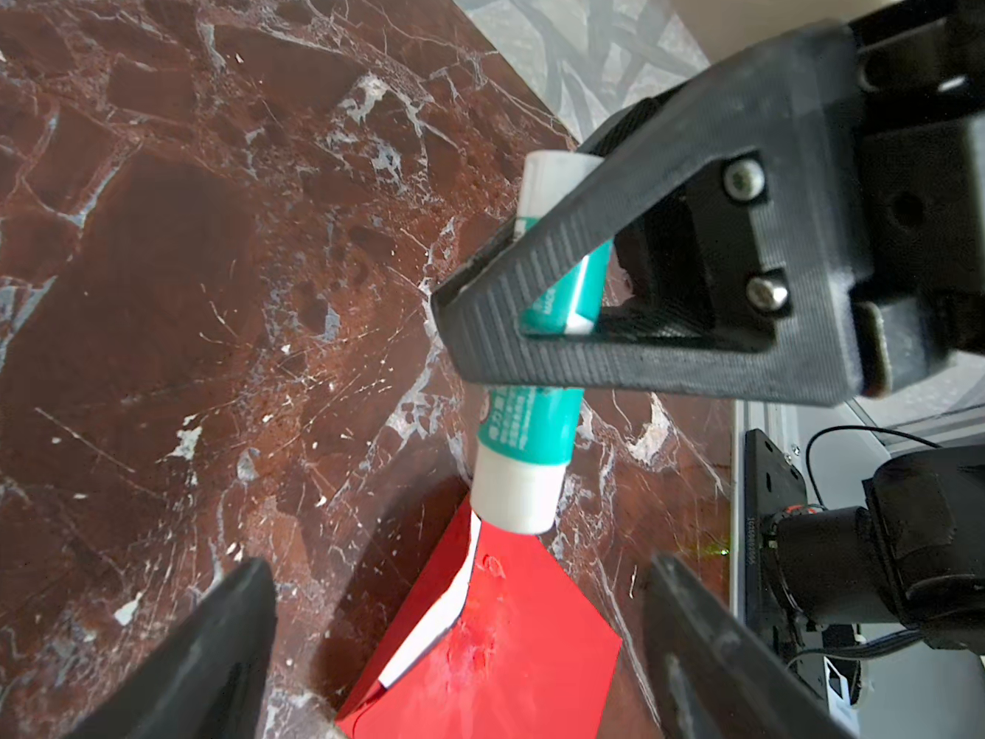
### distance gripper fingertips→the wide envelope?
about 14.8 cm

### How far away is the white cap at x=517, y=488 from the hand's fingertips?
about 2.4 cm

### What's the fingertip-to-target distance if the target is the glue stick?
about 3.4 cm

